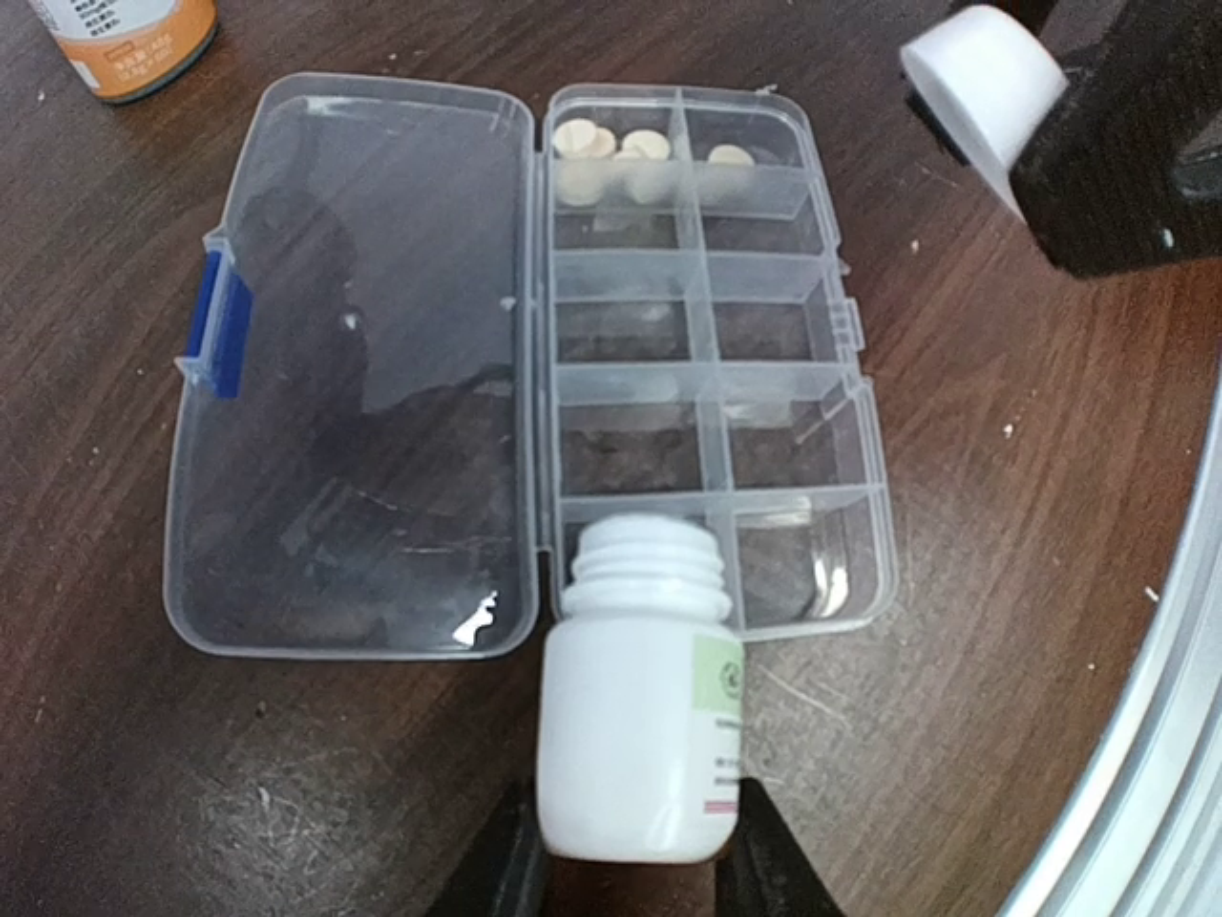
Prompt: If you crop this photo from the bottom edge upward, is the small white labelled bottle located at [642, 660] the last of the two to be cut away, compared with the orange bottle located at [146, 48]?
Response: No.

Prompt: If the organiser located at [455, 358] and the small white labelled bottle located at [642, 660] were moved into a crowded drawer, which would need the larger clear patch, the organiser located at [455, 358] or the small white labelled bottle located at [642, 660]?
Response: The organiser.

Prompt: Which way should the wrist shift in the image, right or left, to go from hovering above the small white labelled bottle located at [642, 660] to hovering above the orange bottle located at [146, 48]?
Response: Left.

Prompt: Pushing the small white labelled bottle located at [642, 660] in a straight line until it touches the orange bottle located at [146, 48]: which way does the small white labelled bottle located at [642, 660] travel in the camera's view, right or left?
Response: Left.

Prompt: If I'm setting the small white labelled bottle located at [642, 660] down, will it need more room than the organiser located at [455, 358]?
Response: No.

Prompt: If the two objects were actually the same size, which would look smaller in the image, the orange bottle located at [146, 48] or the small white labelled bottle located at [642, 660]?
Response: The orange bottle.

